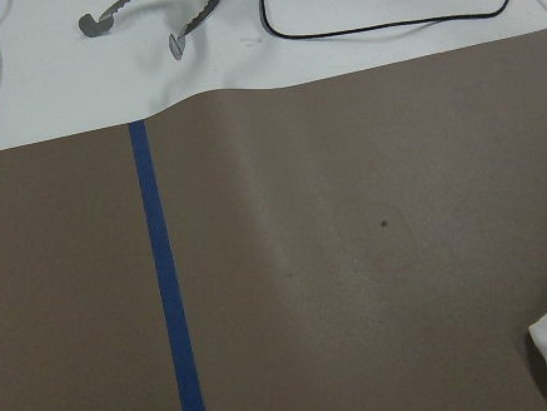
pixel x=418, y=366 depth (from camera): 27.5 centimeters
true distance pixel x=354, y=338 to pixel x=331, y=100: 15.9 centimeters
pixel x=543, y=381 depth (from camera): 27.1 centimeters
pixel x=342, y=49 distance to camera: 55.8 centimeters
